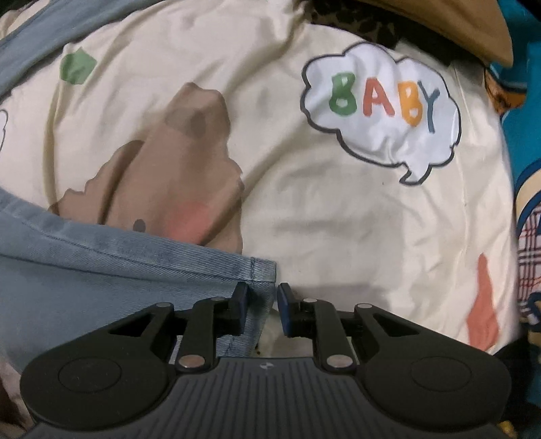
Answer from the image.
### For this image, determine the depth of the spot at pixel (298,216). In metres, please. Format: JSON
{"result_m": 0.165}

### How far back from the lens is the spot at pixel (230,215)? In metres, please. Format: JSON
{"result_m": 0.162}

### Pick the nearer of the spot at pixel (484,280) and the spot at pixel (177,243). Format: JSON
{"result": "spot at pixel (177,243)"}

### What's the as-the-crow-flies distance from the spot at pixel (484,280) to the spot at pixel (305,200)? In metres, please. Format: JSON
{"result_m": 0.188}

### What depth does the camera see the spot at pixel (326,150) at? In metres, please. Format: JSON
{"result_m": 0.169}

